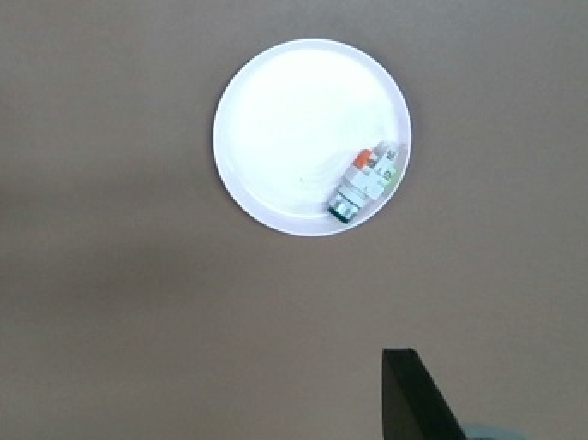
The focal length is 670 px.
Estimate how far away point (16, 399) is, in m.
0.658
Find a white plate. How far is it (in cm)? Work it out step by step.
Position in the image: (307, 103)
Endpoints: (213, 137), (410, 137)
Span in pixels = 410 - 213 = 197 px
Physical span ≈ 18.3 cm
Depth = focal length * physical span / span in pixels = 670 * 18.3 / 197 = 62.2 cm
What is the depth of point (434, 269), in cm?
64.1
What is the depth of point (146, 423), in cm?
65.8
